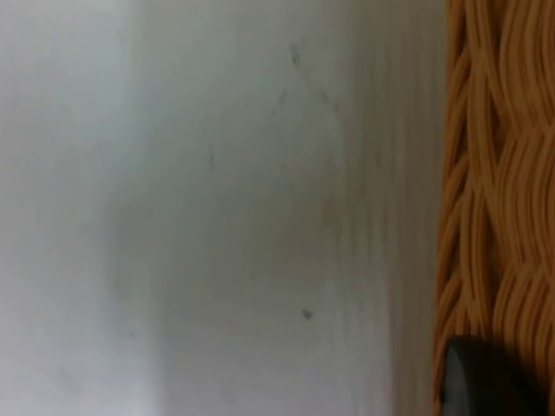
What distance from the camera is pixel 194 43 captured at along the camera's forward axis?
0.15m

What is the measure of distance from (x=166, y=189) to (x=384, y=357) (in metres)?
0.08

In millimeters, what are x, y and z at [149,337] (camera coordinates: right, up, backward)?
(-32, -32, -148)

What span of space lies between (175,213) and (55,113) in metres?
0.04

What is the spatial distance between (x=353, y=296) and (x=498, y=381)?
0.05 meters

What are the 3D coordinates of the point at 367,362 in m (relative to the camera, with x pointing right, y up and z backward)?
(0.025, -0.044, -0.170)

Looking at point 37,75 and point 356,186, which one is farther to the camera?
point 356,186

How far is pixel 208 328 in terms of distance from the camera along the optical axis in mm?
154

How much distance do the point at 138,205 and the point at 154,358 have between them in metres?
0.04

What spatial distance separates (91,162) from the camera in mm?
142

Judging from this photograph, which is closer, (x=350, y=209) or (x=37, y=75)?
(x=37, y=75)

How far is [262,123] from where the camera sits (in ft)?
0.51

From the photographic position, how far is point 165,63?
0.15 metres

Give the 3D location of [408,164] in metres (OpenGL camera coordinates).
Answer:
(0.037, 0.012, -0.170)

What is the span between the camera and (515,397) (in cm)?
11.2

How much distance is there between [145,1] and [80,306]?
75 millimetres

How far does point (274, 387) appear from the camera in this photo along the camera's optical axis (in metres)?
0.16

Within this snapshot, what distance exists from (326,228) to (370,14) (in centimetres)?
5.9

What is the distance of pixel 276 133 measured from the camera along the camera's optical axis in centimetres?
15.8

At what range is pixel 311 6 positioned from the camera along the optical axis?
0.522ft
